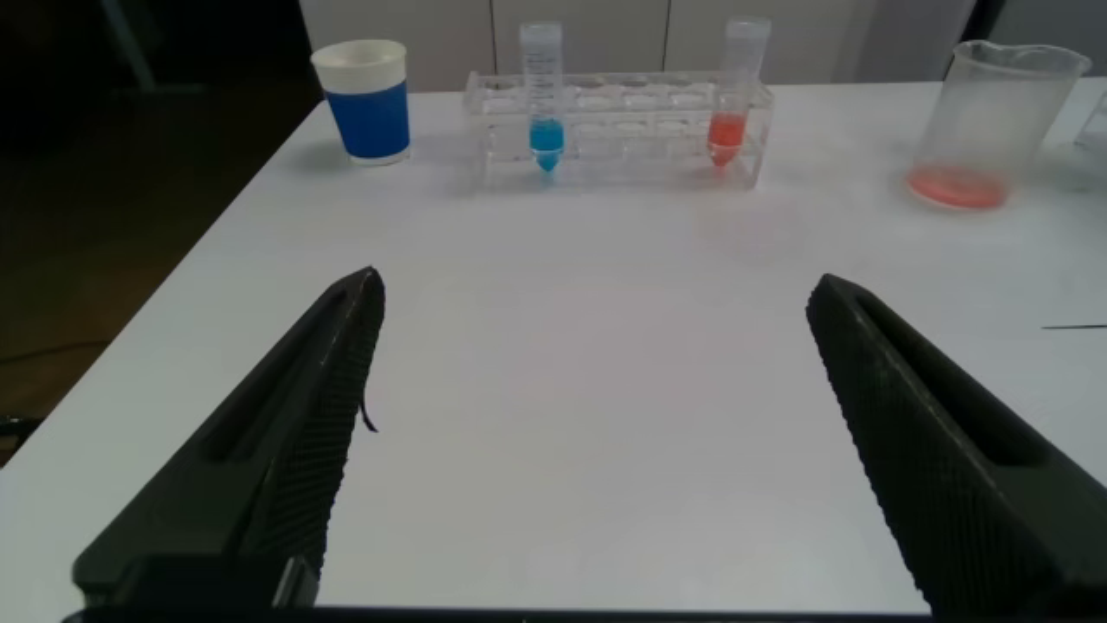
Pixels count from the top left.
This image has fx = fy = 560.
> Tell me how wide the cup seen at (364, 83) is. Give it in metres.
Close to 0.064 metres.
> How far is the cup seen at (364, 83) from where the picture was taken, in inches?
Depth: 17.9 inches.
